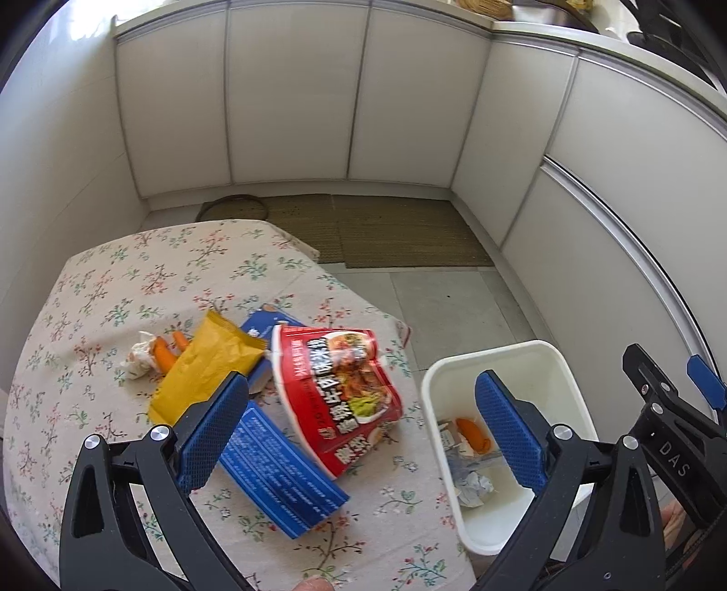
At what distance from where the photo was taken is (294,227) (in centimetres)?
83.2

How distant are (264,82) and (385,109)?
0.38 metres

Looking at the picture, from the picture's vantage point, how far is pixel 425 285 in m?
0.73

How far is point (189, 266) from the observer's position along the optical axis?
1.072 ft

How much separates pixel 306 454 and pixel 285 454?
0.02m

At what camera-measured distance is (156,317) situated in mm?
264

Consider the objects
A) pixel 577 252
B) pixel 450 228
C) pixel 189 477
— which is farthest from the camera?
pixel 450 228

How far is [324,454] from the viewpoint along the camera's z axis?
0.19 metres

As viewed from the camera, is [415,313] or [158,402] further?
[415,313]

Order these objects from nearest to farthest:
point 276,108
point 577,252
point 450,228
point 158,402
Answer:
point 158,402
point 577,252
point 276,108
point 450,228

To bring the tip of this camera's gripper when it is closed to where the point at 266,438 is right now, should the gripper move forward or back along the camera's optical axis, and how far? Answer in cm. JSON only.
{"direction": "forward", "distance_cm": 5.1}

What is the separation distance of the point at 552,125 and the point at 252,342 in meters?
0.74

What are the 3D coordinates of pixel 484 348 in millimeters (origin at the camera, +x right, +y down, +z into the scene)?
(290, 122, 626)

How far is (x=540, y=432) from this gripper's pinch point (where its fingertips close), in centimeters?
8.5

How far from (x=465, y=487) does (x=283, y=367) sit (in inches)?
14.88

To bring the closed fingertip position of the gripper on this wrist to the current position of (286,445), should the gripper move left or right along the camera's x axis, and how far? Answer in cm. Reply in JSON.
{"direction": "left", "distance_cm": 5.6}

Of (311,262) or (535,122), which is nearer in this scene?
(311,262)

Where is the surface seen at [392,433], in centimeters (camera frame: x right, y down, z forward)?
(2.6, 12.4, 23.3)

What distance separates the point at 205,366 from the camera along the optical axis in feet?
0.71

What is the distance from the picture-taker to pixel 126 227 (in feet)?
2.24

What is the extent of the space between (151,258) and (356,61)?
0.73 m

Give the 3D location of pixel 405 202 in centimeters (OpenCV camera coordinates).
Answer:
(15.8, -35.5, 100.8)

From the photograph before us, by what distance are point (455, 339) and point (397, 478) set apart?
470mm

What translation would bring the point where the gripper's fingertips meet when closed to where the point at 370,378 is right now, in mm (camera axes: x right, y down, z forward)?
(6, 28, 82)

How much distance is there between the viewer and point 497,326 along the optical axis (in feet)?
2.21

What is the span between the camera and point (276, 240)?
379mm

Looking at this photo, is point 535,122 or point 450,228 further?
point 450,228
